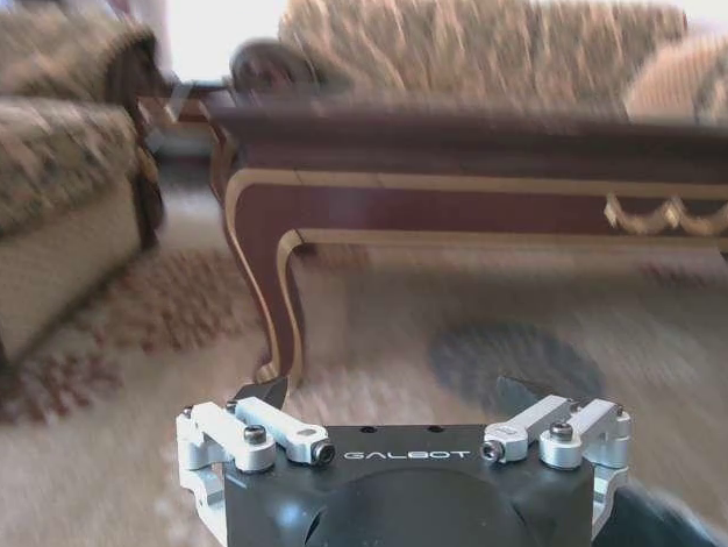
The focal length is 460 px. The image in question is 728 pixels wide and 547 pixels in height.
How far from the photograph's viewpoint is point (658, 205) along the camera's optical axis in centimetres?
72.5

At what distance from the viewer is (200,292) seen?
1328 mm

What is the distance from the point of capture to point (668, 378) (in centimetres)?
99.1

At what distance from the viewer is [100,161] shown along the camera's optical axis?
3.157 ft

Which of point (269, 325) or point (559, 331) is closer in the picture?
point (269, 325)

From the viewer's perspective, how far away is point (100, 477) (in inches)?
27.00

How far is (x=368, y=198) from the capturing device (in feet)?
2.312

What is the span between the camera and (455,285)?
4.778ft

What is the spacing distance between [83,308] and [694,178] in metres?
1.234

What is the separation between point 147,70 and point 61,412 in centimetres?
92.8

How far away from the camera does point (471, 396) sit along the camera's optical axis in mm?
912

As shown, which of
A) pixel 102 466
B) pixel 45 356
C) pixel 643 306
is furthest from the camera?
pixel 643 306

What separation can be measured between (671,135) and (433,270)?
975 mm

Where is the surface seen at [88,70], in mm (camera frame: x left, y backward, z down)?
(700, -1171, -517)

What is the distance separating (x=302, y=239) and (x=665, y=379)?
85.0 cm

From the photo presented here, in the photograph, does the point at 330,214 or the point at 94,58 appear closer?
the point at 330,214

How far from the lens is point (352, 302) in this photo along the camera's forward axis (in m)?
1.307

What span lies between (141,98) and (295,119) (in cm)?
86.4

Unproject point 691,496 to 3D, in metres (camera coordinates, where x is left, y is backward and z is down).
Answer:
(-0.505, -0.691, 0.344)

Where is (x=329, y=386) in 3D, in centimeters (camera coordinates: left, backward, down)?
(6.9, -92.5, 23.0)

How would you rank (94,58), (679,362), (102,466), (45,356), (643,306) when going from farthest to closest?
1. (643,306)
2. (94,58)
3. (679,362)
4. (45,356)
5. (102,466)

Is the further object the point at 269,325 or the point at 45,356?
the point at 45,356

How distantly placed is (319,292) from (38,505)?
2.749 ft
